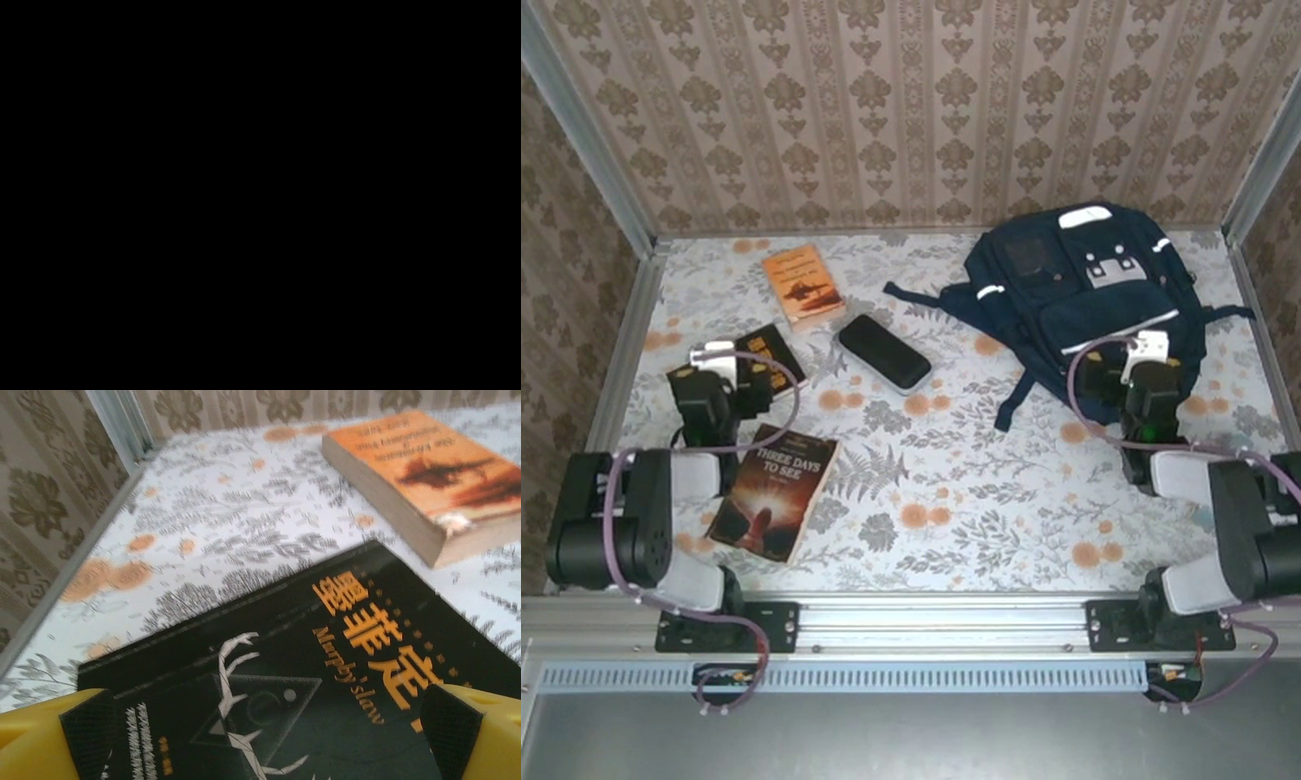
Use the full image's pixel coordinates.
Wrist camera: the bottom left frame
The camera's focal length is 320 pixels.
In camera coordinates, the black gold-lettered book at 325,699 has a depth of 15 centimeters.
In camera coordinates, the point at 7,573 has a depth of 29 centimeters.
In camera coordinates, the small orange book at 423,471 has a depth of 24 centimeters.
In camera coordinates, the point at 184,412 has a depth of 43 centimeters.
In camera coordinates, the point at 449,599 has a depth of 19 centimeters.
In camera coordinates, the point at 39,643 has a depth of 22 centimeters.
